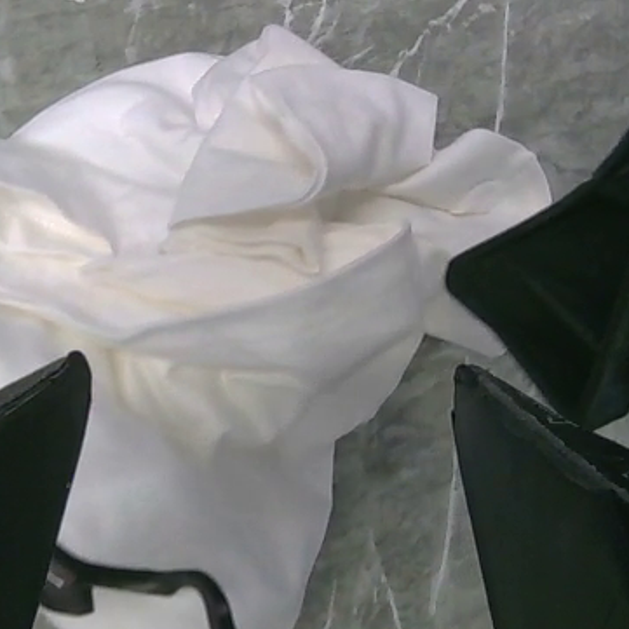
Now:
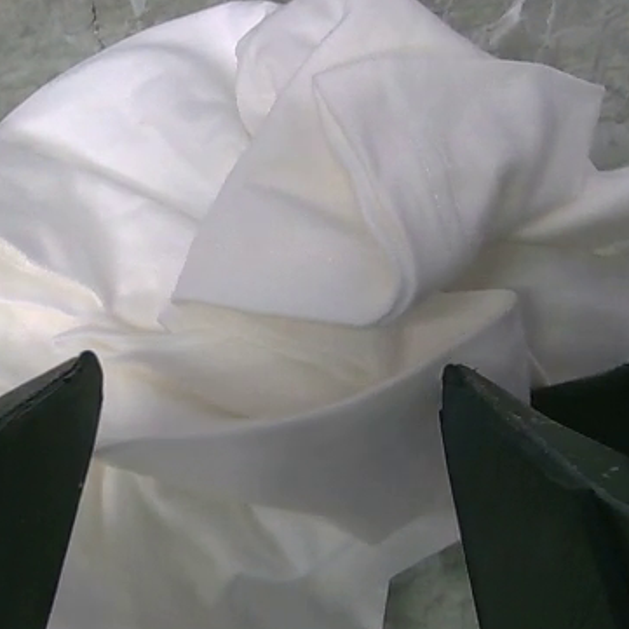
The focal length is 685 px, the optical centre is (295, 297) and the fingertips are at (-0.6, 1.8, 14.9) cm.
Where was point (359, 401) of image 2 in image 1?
[303, 292]
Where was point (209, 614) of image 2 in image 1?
[211, 471]
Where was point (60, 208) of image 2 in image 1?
[76, 187]
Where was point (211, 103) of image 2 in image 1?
[178, 124]
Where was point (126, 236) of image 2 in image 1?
[121, 210]
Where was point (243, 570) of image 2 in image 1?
[227, 431]
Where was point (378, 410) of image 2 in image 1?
[318, 298]
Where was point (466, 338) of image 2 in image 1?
[376, 252]
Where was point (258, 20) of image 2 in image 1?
[209, 67]
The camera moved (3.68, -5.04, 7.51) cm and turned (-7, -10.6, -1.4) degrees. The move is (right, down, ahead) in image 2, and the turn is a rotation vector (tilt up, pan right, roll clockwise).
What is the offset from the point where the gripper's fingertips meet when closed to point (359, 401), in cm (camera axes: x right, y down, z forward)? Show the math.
Match in image 1: (303, 292)
Lens distortion: small
Without the rotation = (303, 292) rotated by (7, 10.6, 1.4) degrees = (433, 208)
Shift in y = 208 - 401 = -193 px
Pixels from centre = 208 - 297 = -89 px
Depth = (focal length * move down - pixels from centre * move ahead) / shift = (685 * (-5.04) - (-89) * 7.51) / (-193) = (-3452.4 - (-668.39)) / (-193) = -2784.01 / (-193) = 14.4 cm
Right of the camera = (x - centre x) * depth / focal length = (359 - 295) * 14.4 / 685 = 1.3 cm
Down from the camera = (y - centre y) * depth / focal length = (401 - 297) * 14.4 / 685 = 2.2 cm
From the fingertips = (right, down, depth) - fingertips = (1.3, 2.2, 14.4) - (-0.6, 1.8, 14.9) = (1.9, 0.4, -0.5) cm
If I closed now, would that point be between the fingertips? yes
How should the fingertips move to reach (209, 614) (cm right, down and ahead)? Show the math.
Match in image 1: (211, 471)
Lens distortion: small
Without the rotation = (211, 471) rotated by (7, 10.6, 1.4) degrees = (336, 383)
Shift in y = 383 - 614 = -231 px
Pixels from centre = 383 - 297 = 86 px
Depth = (focal length * move down - pixels from centre * move ahead) / shift = (685 * (-5.04) - 86 * 7.51) / (-231) = (-3452.4 - 645.86) / (-231) = -4098.26 / (-231) = 17.7 cm
Right of the camera = (x - centre x) * depth / focal length = (209 - 295) * 17.7 / 685 = -2.2 cm
Down from the camera = (y - centre y) * depth / focal length = (614 - 297) * 17.7 / 685 = 8.2 cm
From the fingertips = (right, down, depth) - fingertips = (-2.2, 8.2, 17.7) - (-0.6, 1.8, 14.9) = (-1.6, 6.4, 2.8) cm
If I closed now, would that point be between the fingertips? no
